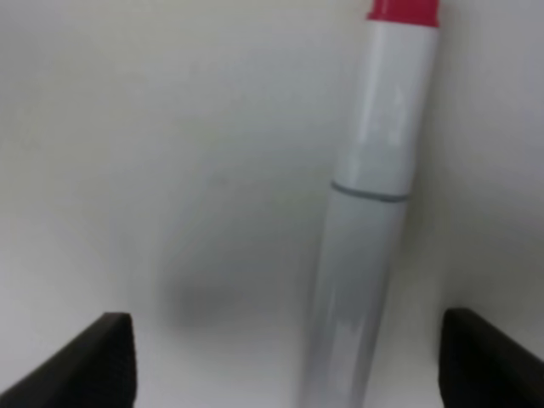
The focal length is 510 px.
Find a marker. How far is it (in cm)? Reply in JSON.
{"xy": [365, 256], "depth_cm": 11.9}
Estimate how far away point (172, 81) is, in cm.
11.9
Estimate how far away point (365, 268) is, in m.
0.12
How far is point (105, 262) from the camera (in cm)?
13.6
